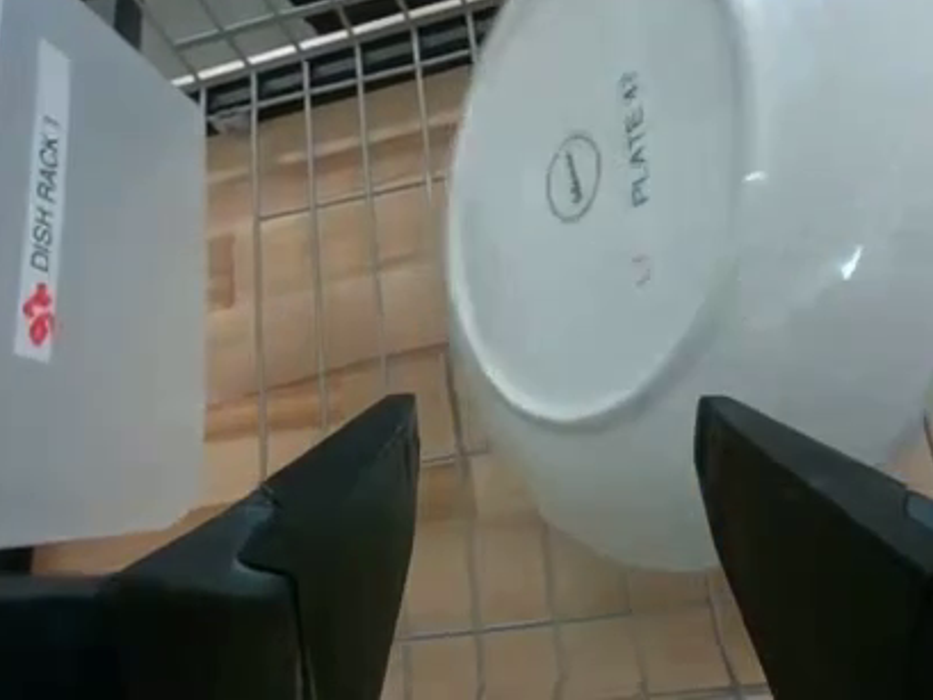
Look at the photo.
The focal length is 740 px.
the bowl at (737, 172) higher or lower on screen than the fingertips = higher
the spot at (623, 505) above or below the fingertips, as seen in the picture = below
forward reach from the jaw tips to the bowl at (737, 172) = 0.05 metres
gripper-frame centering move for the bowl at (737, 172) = right: 0.04 metres, up: 0.03 metres
